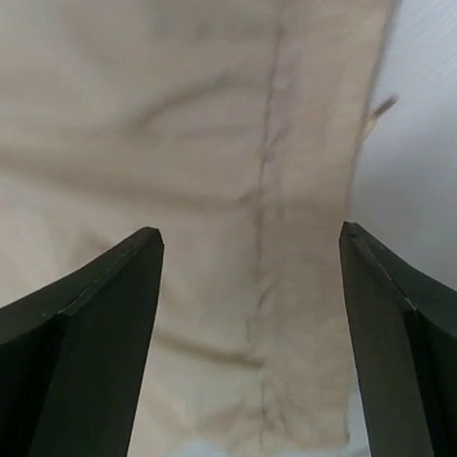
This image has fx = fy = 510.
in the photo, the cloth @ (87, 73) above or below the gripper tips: above
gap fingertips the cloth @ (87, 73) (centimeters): 18.7
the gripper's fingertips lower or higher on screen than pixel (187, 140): lower
